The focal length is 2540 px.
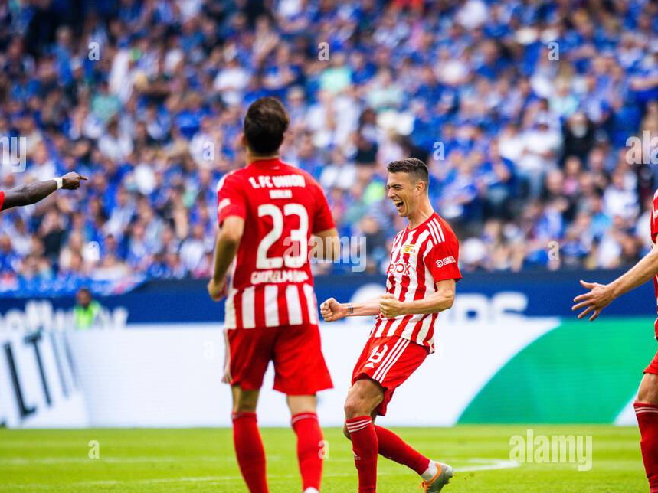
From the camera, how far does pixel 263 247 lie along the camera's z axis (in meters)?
13.5

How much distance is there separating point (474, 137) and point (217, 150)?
496cm

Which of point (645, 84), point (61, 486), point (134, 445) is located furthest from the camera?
point (645, 84)

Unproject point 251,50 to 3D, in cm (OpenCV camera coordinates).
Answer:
(-143, -363, 4722)

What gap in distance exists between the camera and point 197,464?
25.7m

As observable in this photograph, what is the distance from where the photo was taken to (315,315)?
13.9 metres

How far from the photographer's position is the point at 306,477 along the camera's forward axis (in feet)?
43.6

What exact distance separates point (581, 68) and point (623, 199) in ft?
14.7

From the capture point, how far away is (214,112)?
45.8 meters

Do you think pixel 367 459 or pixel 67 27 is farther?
pixel 67 27

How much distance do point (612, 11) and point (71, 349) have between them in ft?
41.2

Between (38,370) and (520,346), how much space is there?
7058 millimetres

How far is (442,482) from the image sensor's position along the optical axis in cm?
1729

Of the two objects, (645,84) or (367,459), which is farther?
(645,84)

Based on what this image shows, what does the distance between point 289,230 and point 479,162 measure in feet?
89.6

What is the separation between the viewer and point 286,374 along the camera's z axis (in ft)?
44.6

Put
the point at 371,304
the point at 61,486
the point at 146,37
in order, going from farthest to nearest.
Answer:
the point at 146,37, the point at 61,486, the point at 371,304

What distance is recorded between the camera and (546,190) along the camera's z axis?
39.4 meters

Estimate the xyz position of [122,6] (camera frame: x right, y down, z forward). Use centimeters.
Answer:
(-410, -476, 5045)

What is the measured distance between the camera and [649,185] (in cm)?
3812

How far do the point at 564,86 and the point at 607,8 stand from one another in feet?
9.02

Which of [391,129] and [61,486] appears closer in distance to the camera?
[61,486]

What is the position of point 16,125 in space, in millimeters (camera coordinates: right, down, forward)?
(-5898, -2291, 48033)
